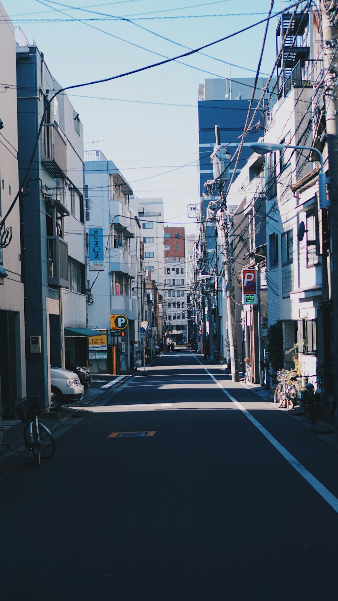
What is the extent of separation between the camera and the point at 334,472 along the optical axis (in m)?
10.2

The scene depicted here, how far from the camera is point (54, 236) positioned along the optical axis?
2116 cm

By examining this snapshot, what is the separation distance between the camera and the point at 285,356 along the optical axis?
25125mm

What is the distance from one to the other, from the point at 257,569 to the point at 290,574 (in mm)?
310

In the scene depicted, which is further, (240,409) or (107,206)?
(107,206)

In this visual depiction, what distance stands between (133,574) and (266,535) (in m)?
1.73

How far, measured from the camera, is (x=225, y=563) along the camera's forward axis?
593 cm

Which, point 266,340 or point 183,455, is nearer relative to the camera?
point 183,455

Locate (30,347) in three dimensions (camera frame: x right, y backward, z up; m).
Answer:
(-4.30, -19.86, -1.47)

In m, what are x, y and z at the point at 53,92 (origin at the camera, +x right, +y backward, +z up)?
(-4.37, -24.14, 7.88)

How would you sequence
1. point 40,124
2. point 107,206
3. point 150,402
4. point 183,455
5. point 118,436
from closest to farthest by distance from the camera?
point 183,455 → point 118,436 → point 40,124 → point 150,402 → point 107,206

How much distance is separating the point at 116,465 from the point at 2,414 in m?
8.24

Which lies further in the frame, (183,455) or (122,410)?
(122,410)

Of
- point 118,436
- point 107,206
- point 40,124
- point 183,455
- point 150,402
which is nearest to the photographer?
point 183,455

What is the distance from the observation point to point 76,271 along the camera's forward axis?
112 feet

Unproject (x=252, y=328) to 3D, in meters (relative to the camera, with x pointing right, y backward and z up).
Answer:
(4.51, -34.44, -1.53)

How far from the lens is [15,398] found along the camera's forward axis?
1858 cm

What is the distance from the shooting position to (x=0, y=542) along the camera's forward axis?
6910 mm

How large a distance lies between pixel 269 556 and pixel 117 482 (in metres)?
4.15

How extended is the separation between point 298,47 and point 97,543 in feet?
85.2

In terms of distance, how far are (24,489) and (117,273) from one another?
41013 mm

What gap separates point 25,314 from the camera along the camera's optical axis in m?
20.1

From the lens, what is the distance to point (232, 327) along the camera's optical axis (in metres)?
35.9
